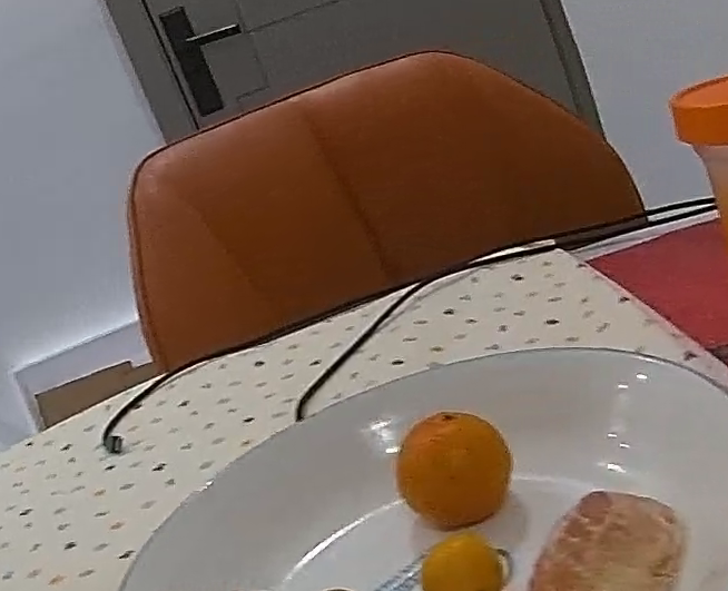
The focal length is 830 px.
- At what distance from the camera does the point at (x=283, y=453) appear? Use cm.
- 32.6 cm
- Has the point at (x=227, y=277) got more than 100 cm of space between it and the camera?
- No
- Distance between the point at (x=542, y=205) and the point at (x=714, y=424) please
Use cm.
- 54.3 cm
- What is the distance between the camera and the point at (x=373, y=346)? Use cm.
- 50.1 cm
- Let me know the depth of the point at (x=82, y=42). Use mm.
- 1636 mm
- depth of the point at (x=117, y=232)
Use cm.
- 173.9 cm
